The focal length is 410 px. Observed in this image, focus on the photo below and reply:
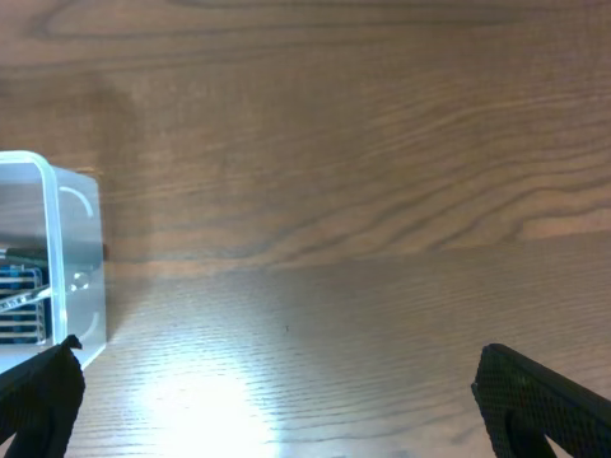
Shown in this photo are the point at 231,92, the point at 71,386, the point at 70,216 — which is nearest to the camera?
the point at 71,386

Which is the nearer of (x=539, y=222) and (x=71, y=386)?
(x=71, y=386)

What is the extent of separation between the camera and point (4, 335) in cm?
36.6

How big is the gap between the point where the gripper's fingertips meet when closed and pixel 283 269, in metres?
0.284

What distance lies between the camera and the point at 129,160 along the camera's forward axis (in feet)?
1.214

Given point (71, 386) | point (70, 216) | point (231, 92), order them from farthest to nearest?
point (231, 92) > point (70, 216) > point (71, 386)

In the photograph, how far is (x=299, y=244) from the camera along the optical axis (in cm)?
37.7

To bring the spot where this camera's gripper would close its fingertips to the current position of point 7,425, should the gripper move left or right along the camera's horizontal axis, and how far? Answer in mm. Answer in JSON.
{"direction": "left", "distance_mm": 45}

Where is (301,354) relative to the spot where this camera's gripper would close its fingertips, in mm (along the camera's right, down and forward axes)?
(3, 81, 287)

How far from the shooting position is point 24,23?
14.25 inches

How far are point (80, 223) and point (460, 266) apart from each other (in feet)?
1.105

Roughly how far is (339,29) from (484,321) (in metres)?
0.292

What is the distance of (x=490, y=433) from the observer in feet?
0.300

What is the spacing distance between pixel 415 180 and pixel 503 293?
12.9 centimetres

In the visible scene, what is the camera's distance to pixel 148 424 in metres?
0.382

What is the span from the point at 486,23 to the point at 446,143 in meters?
0.110

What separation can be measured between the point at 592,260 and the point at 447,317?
0.137m

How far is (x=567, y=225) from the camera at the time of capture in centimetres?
38.2

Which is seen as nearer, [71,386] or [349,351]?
[71,386]

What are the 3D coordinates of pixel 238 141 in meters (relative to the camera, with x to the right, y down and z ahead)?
(-0.061, -0.079, 0.372)

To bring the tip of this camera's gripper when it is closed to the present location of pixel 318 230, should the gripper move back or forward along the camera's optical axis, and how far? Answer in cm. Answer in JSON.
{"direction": "forward", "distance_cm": 28.2}

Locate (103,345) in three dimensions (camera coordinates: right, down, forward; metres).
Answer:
(-0.190, 0.110, 0.374)

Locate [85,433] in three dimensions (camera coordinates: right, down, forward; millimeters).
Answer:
(-212, 197, 381)

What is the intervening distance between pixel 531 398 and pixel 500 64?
36.9 cm

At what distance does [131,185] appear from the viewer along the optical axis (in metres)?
0.371

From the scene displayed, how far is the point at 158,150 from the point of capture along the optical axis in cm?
37.0

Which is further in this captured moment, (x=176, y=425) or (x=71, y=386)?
(x=176, y=425)
